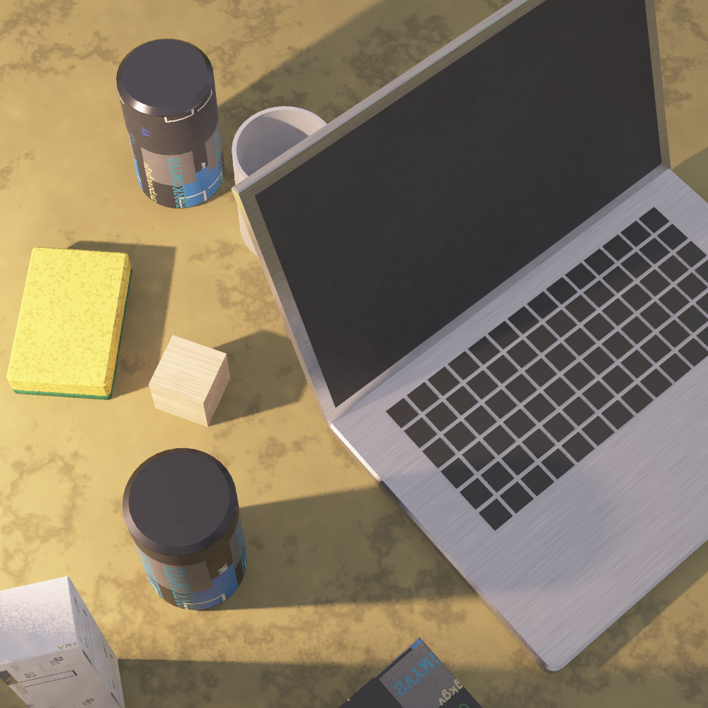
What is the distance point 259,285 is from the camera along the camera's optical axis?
3.157ft

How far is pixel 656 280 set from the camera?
0.956 meters

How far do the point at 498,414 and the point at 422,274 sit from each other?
11.1 centimetres

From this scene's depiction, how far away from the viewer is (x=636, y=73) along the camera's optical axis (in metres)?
0.926

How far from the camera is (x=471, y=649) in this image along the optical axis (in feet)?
2.778

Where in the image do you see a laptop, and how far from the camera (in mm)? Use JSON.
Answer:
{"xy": [510, 311], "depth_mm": 943}

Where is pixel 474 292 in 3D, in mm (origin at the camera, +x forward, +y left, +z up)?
(929, -85, 44)

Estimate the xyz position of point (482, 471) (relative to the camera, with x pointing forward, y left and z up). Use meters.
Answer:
(0.889, -0.087, -0.079)

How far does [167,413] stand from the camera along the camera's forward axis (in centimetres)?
91.6

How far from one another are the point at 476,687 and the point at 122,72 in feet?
1.538

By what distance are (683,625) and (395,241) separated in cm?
31.2

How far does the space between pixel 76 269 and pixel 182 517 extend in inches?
10.16

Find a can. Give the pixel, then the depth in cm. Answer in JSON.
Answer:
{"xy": [172, 122], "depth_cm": 89.0}

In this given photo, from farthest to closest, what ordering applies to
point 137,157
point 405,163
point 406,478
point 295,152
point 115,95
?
point 115,95 > point 137,157 > point 406,478 > point 405,163 > point 295,152

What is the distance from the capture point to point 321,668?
33.05 inches

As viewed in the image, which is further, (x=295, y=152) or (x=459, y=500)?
(x=459, y=500)

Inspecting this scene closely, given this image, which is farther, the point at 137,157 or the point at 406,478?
the point at 137,157

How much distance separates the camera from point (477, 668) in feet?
2.760

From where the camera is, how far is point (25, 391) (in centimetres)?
91.5
